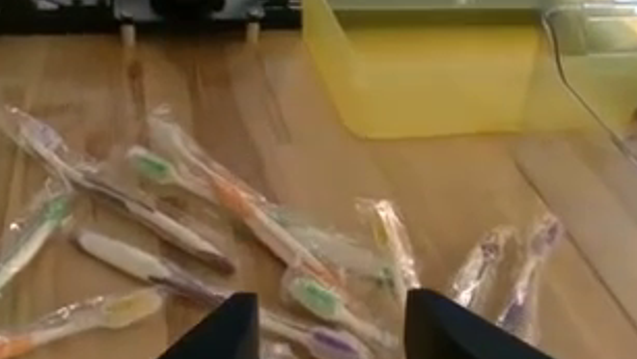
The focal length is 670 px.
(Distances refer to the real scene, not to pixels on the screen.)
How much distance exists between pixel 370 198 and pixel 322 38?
0.157m

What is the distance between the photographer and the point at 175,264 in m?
0.368

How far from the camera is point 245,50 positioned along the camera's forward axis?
0.572 meters

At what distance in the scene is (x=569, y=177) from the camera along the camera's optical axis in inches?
19.00

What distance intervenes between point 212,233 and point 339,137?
13.6 cm

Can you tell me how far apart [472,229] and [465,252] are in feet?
0.073

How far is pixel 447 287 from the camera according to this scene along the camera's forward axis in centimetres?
38.2

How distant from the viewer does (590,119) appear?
1.723ft

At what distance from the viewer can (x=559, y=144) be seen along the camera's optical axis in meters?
0.513

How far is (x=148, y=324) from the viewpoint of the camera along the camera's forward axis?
0.334 meters

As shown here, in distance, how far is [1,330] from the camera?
31.8 cm

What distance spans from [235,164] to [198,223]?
6.4 centimetres

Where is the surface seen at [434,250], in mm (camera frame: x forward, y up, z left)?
(407, -42, -69)

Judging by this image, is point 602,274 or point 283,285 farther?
point 602,274

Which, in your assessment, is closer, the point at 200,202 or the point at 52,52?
the point at 200,202

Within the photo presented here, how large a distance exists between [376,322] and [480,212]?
127mm

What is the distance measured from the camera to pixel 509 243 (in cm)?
41.7

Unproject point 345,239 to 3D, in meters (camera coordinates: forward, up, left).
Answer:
(0.397, -0.035, -0.015)

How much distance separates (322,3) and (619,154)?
25.0 centimetres

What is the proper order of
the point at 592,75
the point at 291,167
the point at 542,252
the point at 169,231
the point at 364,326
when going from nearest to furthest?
the point at 364,326 → the point at 169,231 → the point at 542,252 → the point at 291,167 → the point at 592,75

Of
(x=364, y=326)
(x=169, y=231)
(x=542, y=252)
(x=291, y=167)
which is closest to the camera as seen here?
(x=364, y=326)

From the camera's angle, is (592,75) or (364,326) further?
(592,75)

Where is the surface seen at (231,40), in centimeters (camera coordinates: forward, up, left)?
(58.2, 12.0, 7.6)
